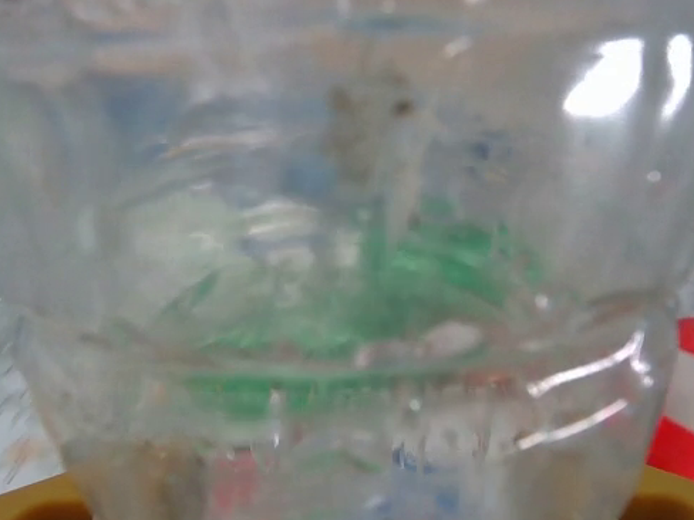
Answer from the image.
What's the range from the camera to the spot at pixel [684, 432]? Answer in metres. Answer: 0.384m
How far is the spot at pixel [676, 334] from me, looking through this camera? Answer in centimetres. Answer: 42.0cm
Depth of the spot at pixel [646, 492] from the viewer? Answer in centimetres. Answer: 7.1cm
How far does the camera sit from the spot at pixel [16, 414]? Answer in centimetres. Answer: 27.0cm
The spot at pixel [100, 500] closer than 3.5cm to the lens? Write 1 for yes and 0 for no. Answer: 0
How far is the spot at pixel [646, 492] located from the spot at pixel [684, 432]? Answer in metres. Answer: 0.379m
